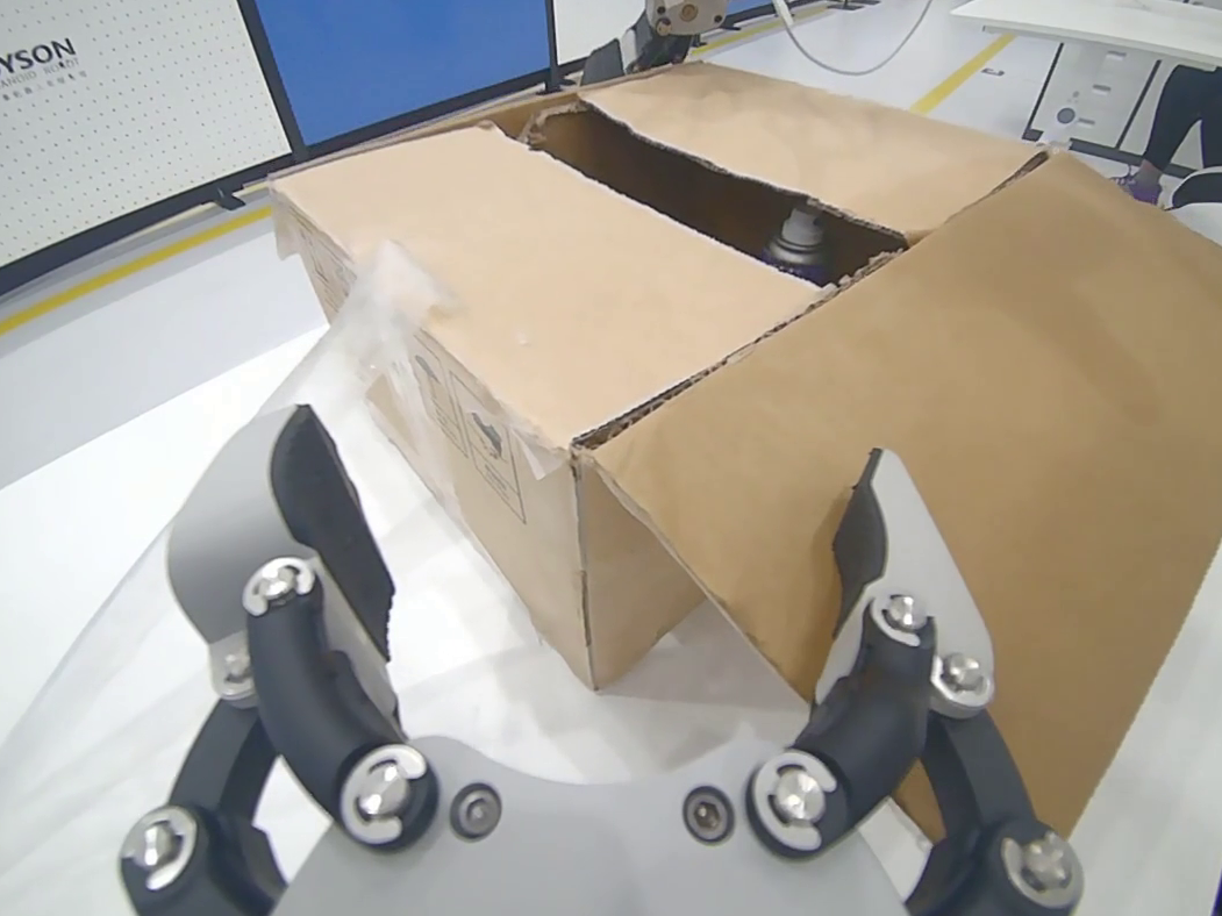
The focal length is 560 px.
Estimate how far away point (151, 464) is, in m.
0.354
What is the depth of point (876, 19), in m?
4.413
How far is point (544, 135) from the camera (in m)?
0.346
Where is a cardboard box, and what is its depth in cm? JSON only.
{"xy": [660, 416], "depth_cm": 13.7}
